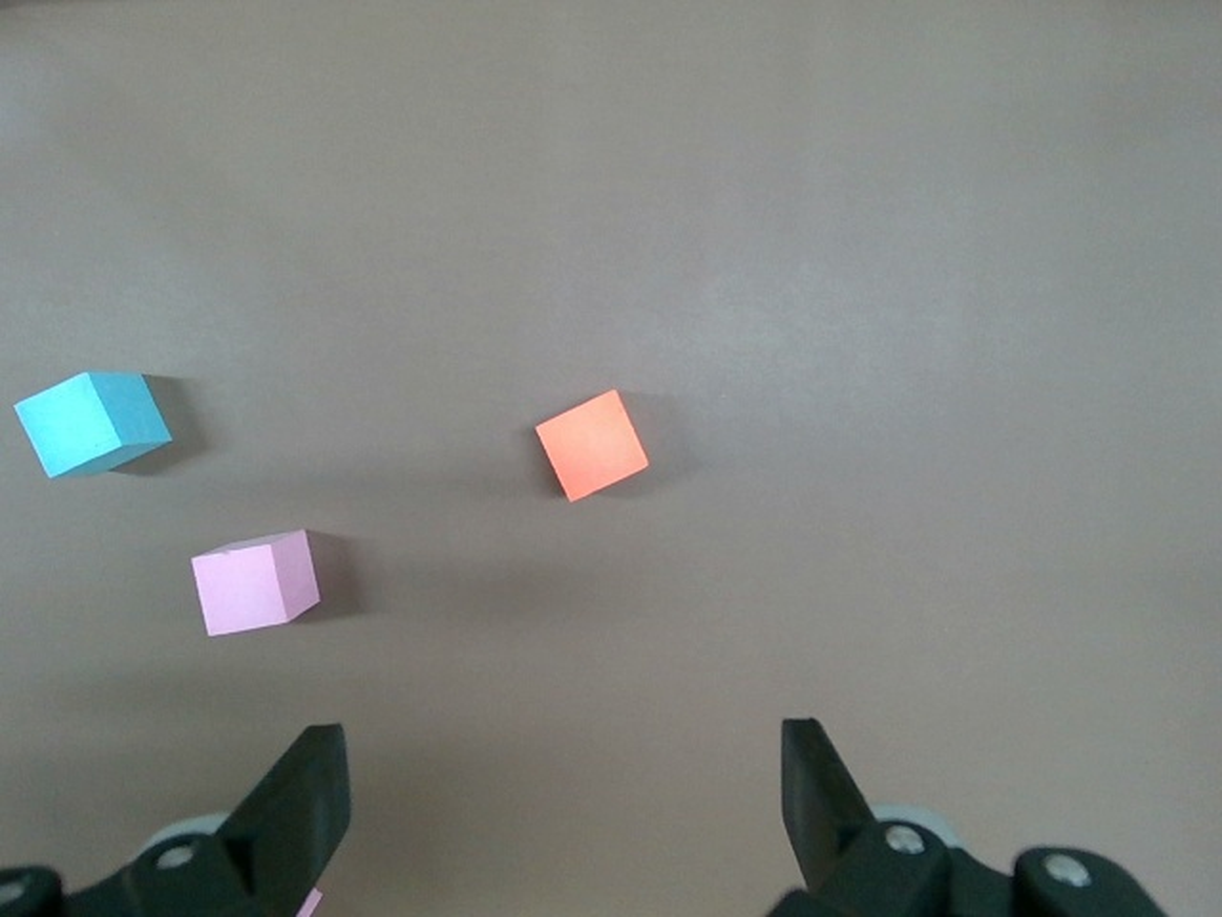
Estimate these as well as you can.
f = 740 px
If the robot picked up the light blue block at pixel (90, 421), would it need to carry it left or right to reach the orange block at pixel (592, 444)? Right.
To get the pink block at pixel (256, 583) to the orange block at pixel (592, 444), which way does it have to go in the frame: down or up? Up.
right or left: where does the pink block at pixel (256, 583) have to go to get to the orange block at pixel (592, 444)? Right.
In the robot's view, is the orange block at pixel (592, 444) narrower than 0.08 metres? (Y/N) Y.
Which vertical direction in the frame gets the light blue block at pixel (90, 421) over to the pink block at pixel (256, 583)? Down.
